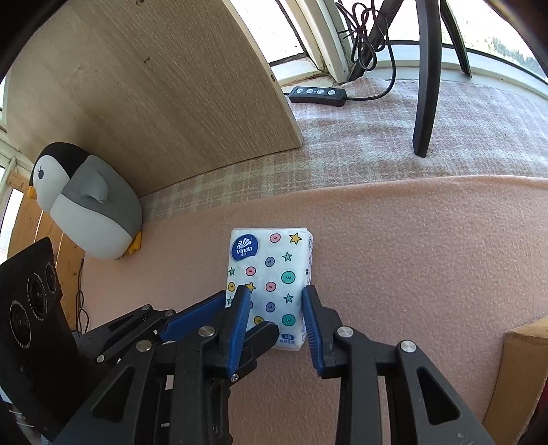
The difference in camera distance, pixel (393, 115) minus the pink worktop at pixel (411, 240), is 30 mm.
From where the picture was taken, pixel (139, 115) is about 158 mm away.
Of pixel (277, 103) and pixel (268, 262), the more remote from the camera is pixel (277, 103).
Between pixel (427, 338) and pixel (330, 63), the object deeper in the scene is pixel (330, 63).
The depth of pixel (428, 235) is 120 mm.
